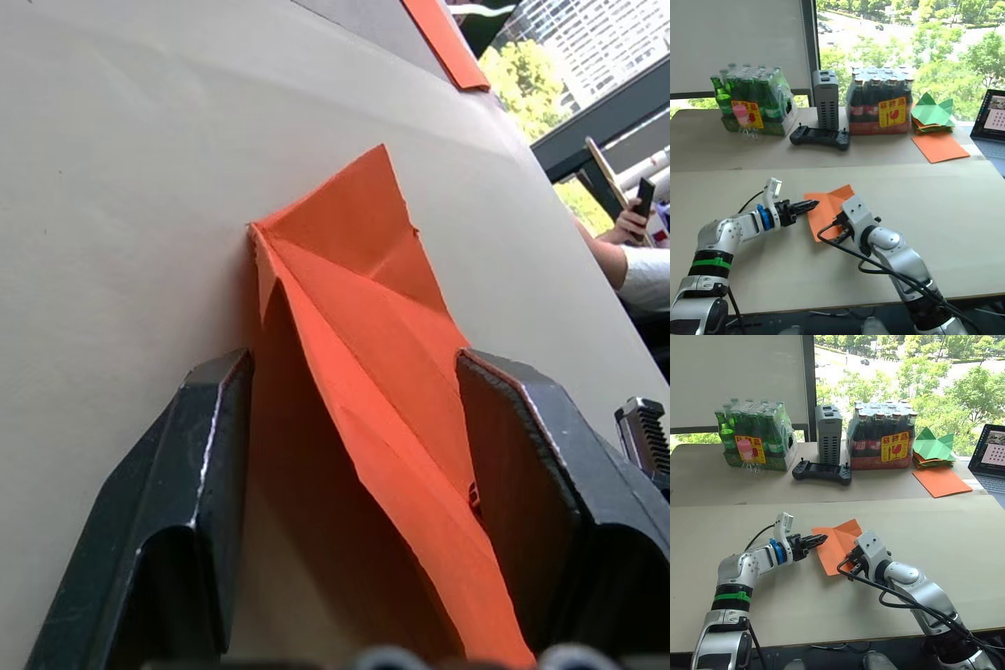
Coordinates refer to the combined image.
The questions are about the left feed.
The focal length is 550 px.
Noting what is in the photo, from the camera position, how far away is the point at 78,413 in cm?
8.8

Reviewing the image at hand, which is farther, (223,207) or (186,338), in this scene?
(223,207)

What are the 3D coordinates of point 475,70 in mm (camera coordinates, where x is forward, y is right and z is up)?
(469, 119, 225)

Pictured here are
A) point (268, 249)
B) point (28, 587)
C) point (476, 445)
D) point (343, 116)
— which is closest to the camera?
point (28, 587)

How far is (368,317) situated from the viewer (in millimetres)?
159

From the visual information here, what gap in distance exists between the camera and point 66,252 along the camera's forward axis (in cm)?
10.0

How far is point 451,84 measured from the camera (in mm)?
432

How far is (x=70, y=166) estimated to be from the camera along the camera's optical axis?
0.110m

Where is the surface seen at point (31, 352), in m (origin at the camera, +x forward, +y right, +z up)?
(0.087, -0.049, -0.003)

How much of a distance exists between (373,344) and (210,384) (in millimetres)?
83

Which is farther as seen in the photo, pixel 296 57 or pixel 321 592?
pixel 296 57

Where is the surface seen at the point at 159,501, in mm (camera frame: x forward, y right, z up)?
(62, -20, -19)

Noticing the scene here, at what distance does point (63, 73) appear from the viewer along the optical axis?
0.119 meters

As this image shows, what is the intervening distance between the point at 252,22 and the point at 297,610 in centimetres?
20.3

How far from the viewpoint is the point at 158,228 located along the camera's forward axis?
120 millimetres

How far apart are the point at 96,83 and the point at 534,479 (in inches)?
4.94

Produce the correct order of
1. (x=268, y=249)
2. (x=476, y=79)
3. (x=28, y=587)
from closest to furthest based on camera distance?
(x=28, y=587) < (x=268, y=249) < (x=476, y=79)

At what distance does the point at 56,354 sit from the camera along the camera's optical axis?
9.0cm

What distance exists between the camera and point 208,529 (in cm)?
6.1

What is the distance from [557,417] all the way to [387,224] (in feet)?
0.397

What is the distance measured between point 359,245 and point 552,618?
0.403 feet

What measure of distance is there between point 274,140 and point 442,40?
32.8 centimetres

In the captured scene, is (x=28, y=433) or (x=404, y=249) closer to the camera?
(x=28, y=433)
